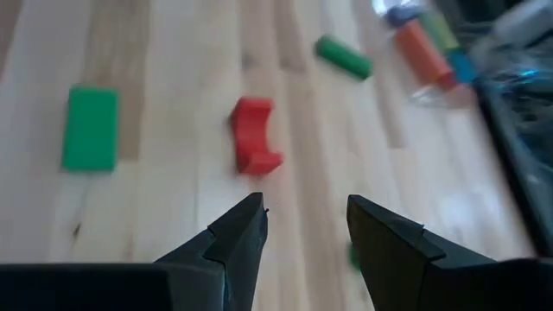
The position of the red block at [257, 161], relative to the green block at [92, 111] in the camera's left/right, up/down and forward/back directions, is 11.7cm to the right, 3.6cm down and 2.3cm forward.
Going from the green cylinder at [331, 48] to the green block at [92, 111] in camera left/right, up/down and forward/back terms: 19.5cm to the left, 9.7cm down and 13.6cm back.
